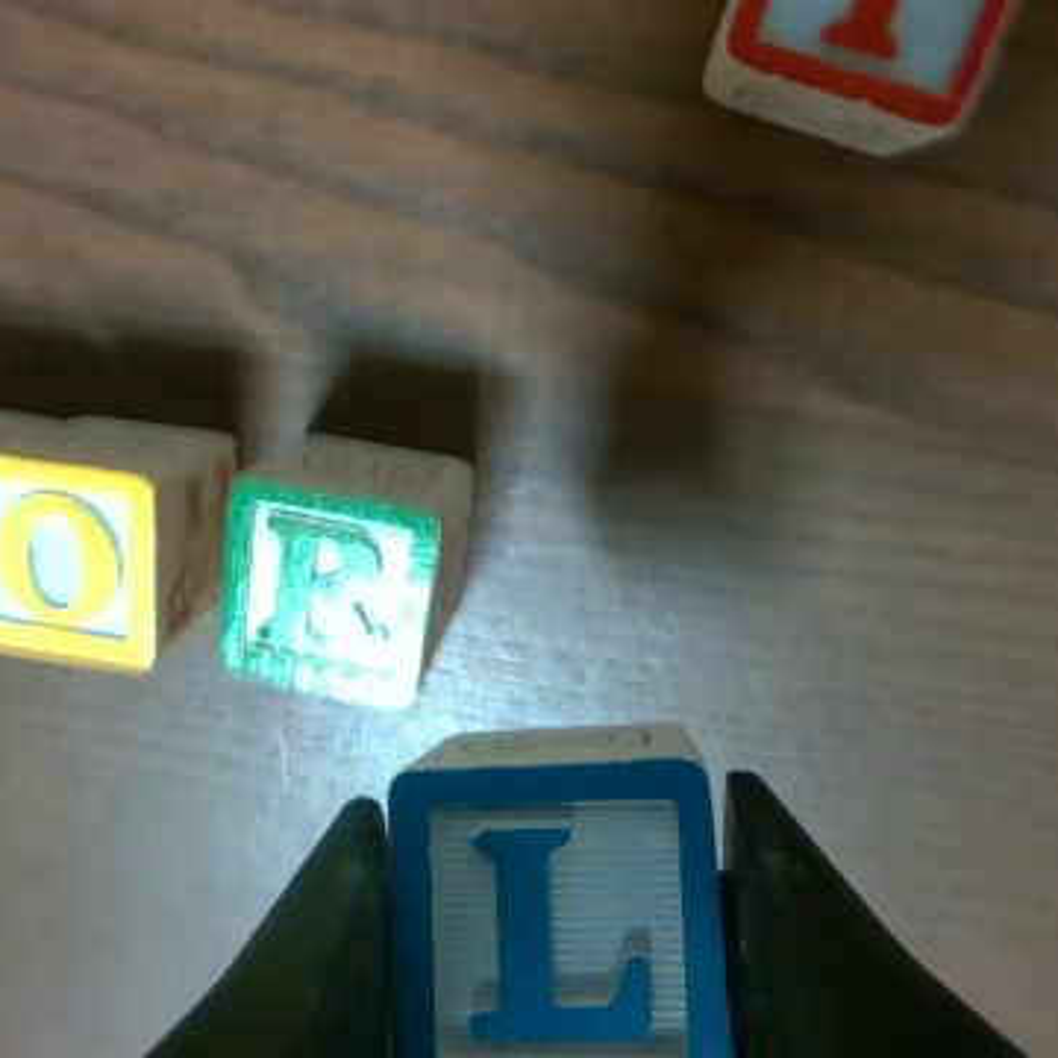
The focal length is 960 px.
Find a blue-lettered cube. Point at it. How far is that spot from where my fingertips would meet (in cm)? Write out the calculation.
Where the fingertips would meet: pixel (526, 874), depth ≈ 9.5 cm
Blue-lettered cube: pixel (548, 821), depth ≈ 8.7 cm
Forward = object depth − fingertip depth = 8.7 − 9.5 = -0.8 cm
Right of the fingertips ≈ 0.2 cm
Down from the fingertips ≈ -0.8 cm
Straight-line distance = √(forward² + right² + down²) = √((-0.8)² + 0.2² + (-0.8)²) = 1.1 cm
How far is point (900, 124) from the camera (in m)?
0.114
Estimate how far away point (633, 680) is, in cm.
16.6
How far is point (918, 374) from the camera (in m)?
0.147
